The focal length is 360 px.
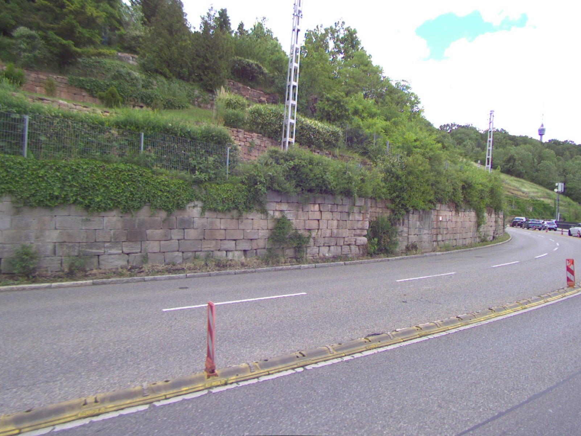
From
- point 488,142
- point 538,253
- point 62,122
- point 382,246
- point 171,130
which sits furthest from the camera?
point 488,142

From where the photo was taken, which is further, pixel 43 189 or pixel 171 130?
pixel 171 130

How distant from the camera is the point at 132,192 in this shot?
29.8 ft

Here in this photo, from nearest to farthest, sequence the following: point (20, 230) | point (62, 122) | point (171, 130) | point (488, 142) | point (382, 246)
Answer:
point (20, 230) → point (62, 122) → point (171, 130) → point (382, 246) → point (488, 142)

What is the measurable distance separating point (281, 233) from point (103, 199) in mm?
5257

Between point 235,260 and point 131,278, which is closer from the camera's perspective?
point 131,278

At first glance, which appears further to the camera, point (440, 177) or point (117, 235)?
point (440, 177)

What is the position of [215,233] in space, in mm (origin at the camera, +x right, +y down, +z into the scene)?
(-2201, 443, 10427)

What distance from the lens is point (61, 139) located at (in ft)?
29.3

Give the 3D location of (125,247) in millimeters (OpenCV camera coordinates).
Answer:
(-4221, 729, 9088)

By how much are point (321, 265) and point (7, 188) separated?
8.61 meters

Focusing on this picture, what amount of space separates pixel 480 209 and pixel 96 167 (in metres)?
22.0

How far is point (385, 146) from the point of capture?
17.5 m

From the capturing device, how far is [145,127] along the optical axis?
9.85 meters

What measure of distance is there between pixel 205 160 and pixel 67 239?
12.9 feet

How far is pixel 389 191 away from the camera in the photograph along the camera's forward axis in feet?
52.3

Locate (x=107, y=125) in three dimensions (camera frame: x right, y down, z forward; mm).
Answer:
(-4865, -2369, 9488)

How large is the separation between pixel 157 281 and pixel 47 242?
2.61 meters

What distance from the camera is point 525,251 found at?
17840mm

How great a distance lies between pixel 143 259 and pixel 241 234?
9.43ft

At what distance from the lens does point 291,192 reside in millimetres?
11669

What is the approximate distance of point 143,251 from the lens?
9.36 m

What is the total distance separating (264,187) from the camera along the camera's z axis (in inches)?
449
